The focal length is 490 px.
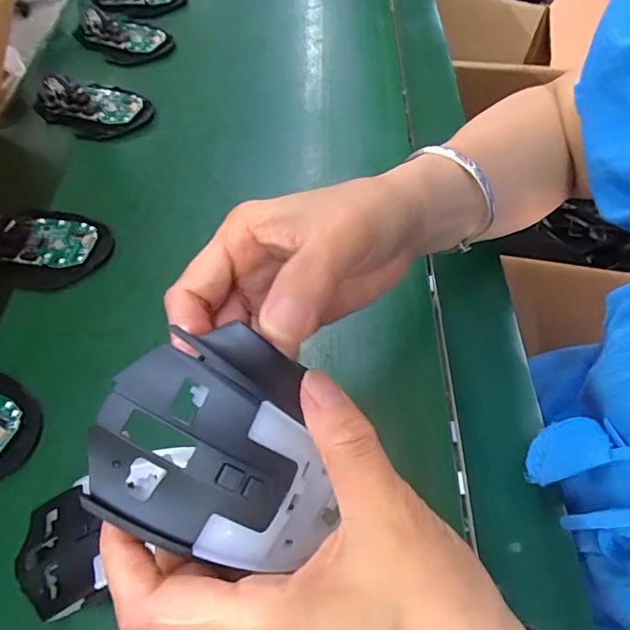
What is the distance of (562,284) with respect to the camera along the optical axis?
51.0 cm

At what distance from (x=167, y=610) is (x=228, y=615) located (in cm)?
1.8

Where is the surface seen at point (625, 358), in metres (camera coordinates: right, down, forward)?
(0.140, 0.020, 0.222)

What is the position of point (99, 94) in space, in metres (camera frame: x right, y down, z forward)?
(-0.212, -0.217, 0.483)

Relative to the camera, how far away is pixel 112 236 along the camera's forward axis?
1.295ft

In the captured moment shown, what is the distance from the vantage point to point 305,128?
1.475 feet

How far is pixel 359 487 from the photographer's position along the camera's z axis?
0.155 meters

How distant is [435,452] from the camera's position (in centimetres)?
31.9

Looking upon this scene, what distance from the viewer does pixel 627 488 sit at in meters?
0.219

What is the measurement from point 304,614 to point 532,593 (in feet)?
0.504

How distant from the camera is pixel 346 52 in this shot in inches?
21.31

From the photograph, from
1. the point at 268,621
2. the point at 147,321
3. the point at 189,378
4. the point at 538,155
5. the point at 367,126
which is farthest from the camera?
the point at 367,126

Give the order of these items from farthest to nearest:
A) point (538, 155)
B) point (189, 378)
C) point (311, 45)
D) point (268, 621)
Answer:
point (311, 45), point (538, 155), point (189, 378), point (268, 621)

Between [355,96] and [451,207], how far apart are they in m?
0.300

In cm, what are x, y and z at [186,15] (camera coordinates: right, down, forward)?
(-15.5, -36.0, 59.0)

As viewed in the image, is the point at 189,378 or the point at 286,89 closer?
the point at 189,378

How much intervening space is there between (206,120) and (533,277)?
36.1 centimetres

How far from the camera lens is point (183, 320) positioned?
18.9cm

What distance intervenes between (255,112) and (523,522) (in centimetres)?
40.3

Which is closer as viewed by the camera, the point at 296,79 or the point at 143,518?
the point at 143,518

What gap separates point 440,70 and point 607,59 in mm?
261

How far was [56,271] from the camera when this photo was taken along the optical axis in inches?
14.40

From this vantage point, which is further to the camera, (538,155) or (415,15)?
(415,15)
